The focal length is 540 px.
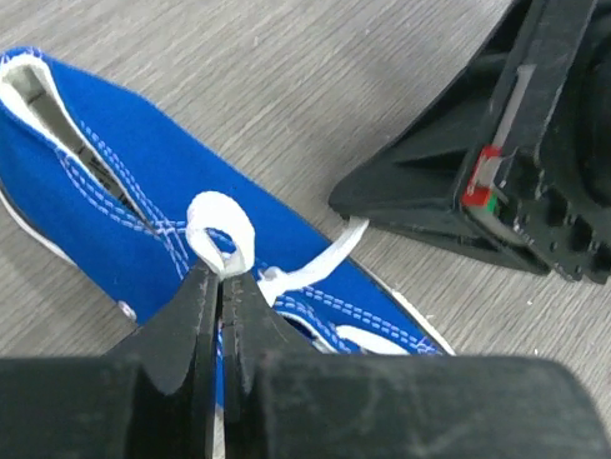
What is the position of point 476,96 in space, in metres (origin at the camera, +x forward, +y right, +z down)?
(0.207, 0.062, -0.049)

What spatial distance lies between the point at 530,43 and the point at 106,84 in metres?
0.14

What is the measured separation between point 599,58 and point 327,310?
0.12 metres

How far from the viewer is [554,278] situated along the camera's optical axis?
29.7 cm

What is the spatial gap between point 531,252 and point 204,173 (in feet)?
0.39

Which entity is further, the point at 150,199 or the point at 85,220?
the point at 150,199

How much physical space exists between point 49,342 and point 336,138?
0.16m

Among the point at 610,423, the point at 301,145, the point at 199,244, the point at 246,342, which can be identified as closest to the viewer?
the point at 246,342

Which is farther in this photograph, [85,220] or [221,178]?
[221,178]

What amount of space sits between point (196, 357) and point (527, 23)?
15.9 centimetres

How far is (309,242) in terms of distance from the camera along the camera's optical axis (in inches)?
8.66

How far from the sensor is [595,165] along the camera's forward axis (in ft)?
0.56

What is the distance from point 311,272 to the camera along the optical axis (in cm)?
20.6

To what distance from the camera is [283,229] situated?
216 mm

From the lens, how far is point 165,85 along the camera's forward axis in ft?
0.80

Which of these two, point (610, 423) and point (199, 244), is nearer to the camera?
point (199, 244)

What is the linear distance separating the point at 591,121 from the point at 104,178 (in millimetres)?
154

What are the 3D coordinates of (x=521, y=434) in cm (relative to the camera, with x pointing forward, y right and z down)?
(3.4, 1.2, 1.2)

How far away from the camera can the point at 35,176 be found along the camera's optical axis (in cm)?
16.2

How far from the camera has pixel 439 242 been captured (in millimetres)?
219

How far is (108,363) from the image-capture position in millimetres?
34

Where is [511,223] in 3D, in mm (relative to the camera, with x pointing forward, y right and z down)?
(168, 59, -2)

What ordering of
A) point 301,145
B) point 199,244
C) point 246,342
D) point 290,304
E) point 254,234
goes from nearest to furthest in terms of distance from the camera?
point 246,342
point 199,244
point 290,304
point 254,234
point 301,145
